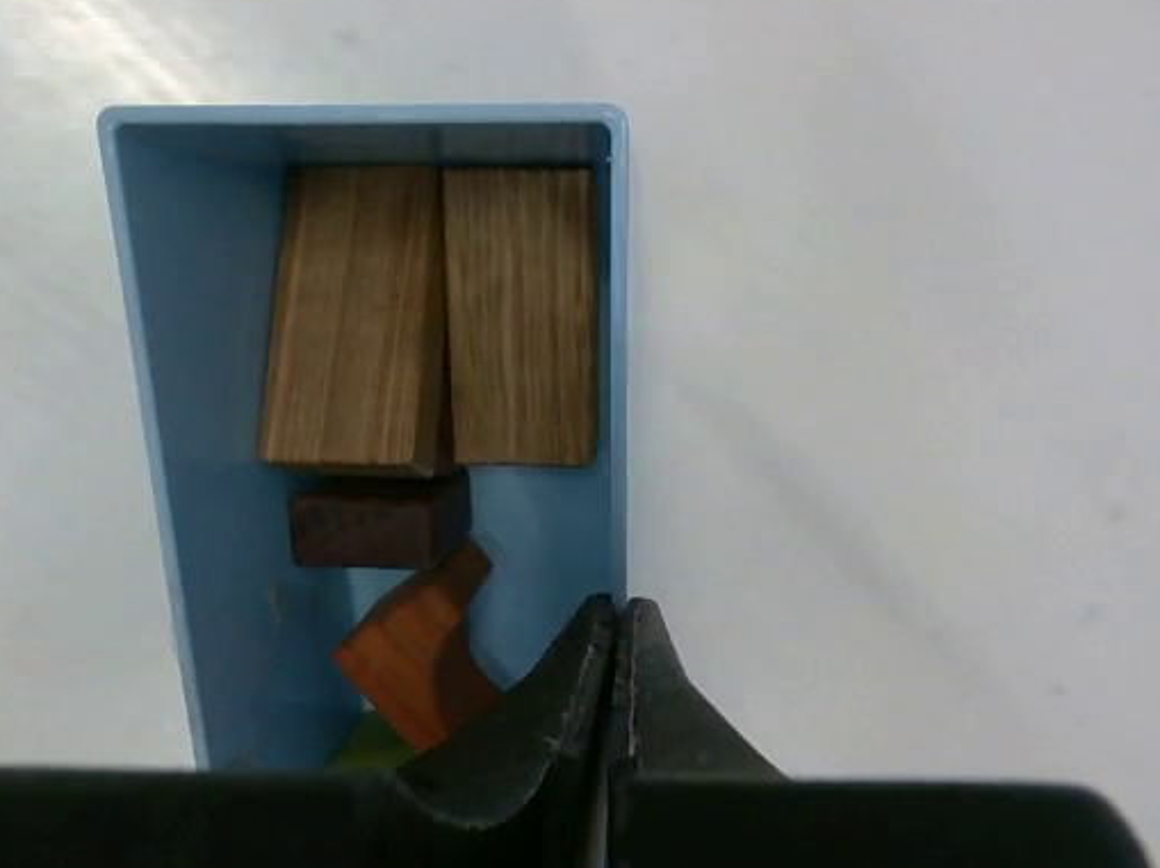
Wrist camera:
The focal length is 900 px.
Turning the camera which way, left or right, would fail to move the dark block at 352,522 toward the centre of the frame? right
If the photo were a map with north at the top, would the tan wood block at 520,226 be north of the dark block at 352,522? yes
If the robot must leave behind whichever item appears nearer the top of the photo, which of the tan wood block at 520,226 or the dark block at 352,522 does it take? the dark block
